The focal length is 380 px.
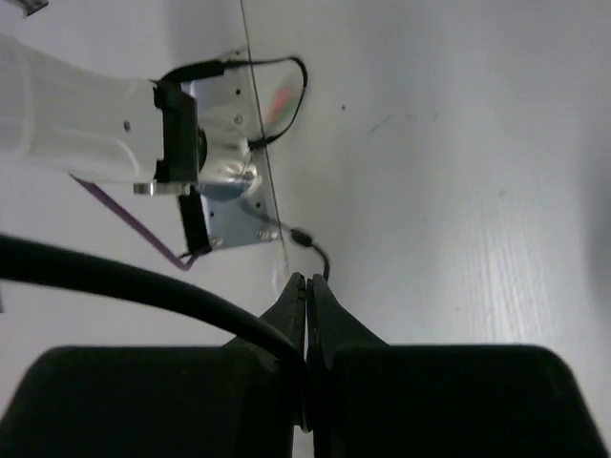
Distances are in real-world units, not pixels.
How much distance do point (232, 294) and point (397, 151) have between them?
0.236 m

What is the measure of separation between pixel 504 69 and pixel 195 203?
33.2cm

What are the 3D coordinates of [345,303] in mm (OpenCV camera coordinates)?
(35, 73, 381)

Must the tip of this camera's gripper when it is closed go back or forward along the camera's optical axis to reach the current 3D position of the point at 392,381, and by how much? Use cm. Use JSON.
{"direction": "back", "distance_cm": 11.6}

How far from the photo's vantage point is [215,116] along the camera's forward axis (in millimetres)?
393

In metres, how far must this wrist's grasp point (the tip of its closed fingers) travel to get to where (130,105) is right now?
0.153

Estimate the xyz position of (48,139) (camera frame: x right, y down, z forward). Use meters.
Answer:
(-0.118, -0.041, 0.167)

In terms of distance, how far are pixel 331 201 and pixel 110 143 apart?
0.219m

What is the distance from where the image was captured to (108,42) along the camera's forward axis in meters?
0.453

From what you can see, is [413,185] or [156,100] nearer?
[156,100]

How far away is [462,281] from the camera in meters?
0.336

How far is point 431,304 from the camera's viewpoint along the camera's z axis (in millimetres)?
349

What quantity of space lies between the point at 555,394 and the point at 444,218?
1.056 feet

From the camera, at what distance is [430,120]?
1.093 feet

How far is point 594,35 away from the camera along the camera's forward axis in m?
0.282

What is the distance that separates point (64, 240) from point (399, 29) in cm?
51.3

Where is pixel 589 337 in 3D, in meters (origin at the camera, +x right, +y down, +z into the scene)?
(0.228, 0.086, 0.303)

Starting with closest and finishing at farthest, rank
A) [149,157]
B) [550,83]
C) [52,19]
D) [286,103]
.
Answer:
[149,157] < [550,83] < [286,103] < [52,19]

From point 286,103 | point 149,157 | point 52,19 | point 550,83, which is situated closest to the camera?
point 149,157

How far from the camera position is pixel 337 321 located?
0.100 metres

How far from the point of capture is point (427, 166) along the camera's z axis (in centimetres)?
33.8

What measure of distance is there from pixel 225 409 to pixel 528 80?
1.163 feet

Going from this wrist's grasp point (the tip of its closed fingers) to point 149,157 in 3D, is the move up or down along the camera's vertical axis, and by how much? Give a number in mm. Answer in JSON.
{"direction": "up", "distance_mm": 68}

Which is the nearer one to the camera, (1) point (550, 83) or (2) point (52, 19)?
(1) point (550, 83)

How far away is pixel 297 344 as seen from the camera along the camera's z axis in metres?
0.084

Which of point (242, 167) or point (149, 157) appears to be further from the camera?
point (242, 167)

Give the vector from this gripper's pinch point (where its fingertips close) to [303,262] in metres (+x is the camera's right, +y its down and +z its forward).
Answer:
(-0.005, 0.009, 0.245)
